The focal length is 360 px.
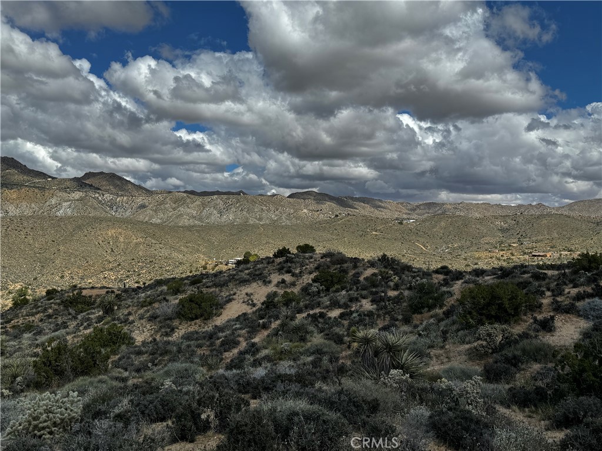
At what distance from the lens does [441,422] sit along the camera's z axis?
6234mm

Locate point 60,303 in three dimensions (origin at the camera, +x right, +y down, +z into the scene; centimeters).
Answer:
(-2387, 780, 3609)

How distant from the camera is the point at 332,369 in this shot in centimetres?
1104

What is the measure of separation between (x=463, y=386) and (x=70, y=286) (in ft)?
181

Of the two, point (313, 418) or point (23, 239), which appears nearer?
point (313, 418)

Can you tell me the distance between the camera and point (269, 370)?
11.1 meters

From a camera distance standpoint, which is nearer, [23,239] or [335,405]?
[335,405]

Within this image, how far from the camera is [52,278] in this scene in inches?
2142

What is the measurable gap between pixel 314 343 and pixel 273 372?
18.1 ft

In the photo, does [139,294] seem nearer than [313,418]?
No

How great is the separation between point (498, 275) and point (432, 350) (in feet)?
38.7

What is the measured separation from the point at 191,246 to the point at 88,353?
64394 millimetres

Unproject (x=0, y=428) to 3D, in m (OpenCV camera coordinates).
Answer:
(-6.19, 4.19, 7.47)

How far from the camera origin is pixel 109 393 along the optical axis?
9.35m

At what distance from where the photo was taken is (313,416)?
20.2 feet

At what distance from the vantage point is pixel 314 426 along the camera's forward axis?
5.78 metres

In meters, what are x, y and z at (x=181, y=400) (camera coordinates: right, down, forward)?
(-2.57, 3.75, 7.79)

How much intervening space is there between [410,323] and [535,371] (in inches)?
317

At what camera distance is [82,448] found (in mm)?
5711

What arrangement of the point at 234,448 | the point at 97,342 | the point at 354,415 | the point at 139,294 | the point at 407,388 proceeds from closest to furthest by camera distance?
the point at 234,448
the point at 354,415
the point at 407,388
the point at 97,342
the point at 139,294

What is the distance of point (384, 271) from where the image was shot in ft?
90.8

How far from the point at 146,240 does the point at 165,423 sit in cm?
7296

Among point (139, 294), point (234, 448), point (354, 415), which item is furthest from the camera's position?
point (139, 294)
